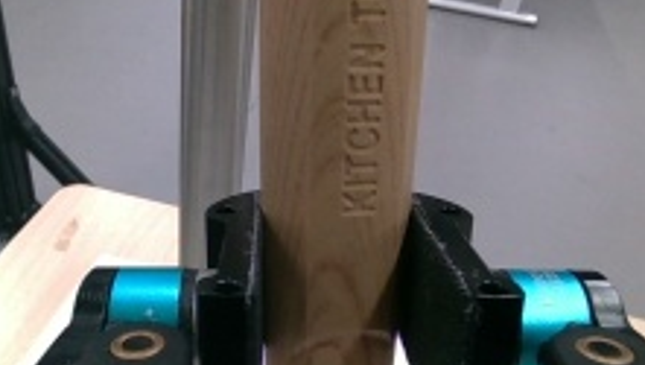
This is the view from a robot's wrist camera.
Query: Give me the depth of the point at column 161, row 10. Say it as you would aloud.
Result: two hundred fifty-nine centimetres
Query: Would the point at column 167, row 313 be farther from the viewpoint than the point at column 585, row 127? (yes/no)
Result: no
Query: What distance separates the point at column 167, row 313 from the point at column 161, row 10? Say it as you would aloud.
Result: two hundred sixty-nine centimetres
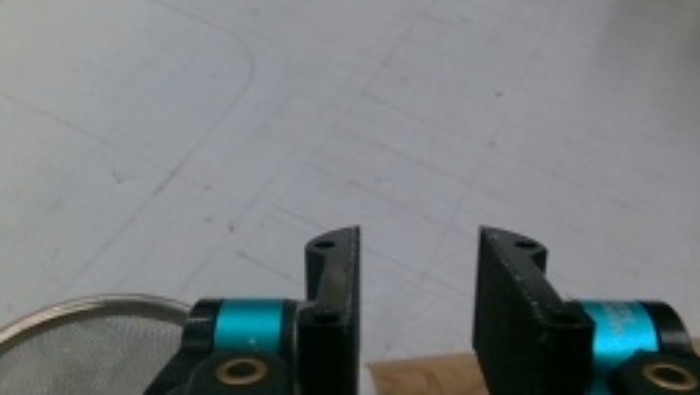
Query: Give me the depth of the point at column 520, row 160. Say it as you would aloud.
Result: twenty centimetres
Query: Would the point at column 457, row 218 be farther from the viewpoint than the point at column 503, row 278? (yes/no)
Result: yes
Query: What distance separates the point at column 457, row 218 from the point at column 583, row 220? Say it as you would aloud.
Result: four centimetres
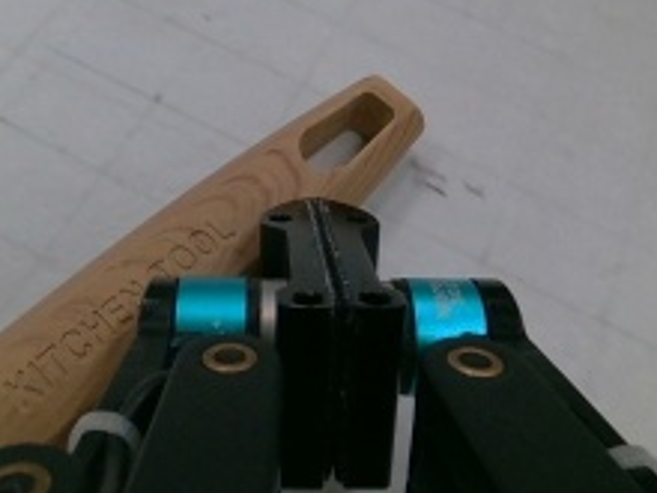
Query: Give me the depth of the point at column 470, row 348. Say it as you would aloud.
Result: seven centimetres
Query: Would the point at column 100, row 264 be farther from the viewpoint than the point at column 446, row 413? (yes/no)
Result: yes
Query: What distance separates the point at column 446, row 413 from the point at column 141, row 64? Say it as you would aloud.
Result: ten centimetres
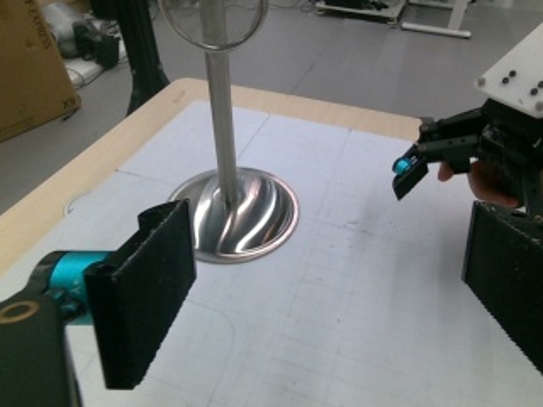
Query: Give me the depth of the point at column 182, row 56. Say it as you would aloud.
Result: two hundred thirty-three centimetres
Query: Would the point at column 408, row 167 be farther from the viewpoint than the point at column 250, row 31? (yes/no)
Result: yes
Query: What distance separates the point at column 313, row 324 from the point at column 151, row 65? Say it as you would aloud.
Result: one hundred twenty-eight centimetres
